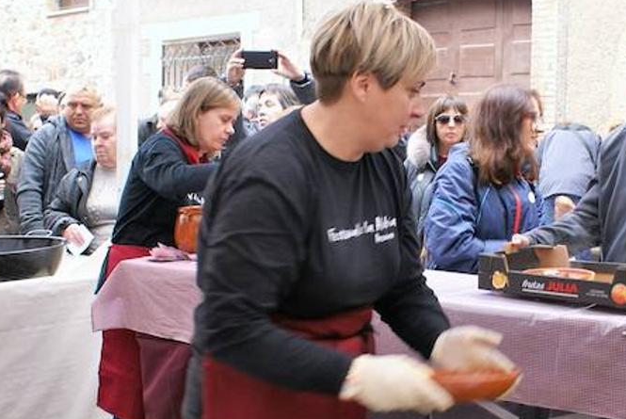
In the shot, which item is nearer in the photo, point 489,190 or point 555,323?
point 555,323

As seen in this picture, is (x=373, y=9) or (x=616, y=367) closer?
(x=373, y=9)

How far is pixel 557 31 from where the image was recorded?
818 cm

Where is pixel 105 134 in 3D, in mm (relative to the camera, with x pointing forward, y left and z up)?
(4753, 976, 352)

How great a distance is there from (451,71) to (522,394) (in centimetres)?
695

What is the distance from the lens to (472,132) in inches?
148

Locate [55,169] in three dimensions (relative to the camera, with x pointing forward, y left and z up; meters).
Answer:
(4.86, 1.24, 0.19)

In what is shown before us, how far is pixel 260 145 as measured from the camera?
5.79ft

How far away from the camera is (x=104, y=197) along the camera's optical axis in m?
4.75

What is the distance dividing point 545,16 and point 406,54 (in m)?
6.86

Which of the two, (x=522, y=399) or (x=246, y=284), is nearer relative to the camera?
(x=246, y=284)

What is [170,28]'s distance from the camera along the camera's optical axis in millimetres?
11638

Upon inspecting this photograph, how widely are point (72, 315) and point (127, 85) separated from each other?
1.32 metres

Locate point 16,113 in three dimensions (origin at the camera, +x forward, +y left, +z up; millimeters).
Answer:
(7025, 2050, 658)

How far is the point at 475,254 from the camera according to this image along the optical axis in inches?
140

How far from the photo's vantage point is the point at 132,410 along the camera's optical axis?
353 centimetres

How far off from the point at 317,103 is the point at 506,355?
0.94 m

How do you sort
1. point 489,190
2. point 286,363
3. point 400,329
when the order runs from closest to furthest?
1. point 286,363
2. point 400,329
3. point 489,190

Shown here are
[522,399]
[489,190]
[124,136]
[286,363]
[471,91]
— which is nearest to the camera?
[286,363]

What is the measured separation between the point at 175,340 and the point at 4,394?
898mm

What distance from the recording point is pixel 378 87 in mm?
1784

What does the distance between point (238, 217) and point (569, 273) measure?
46.7 inches

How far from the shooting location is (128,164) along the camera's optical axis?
190 inches
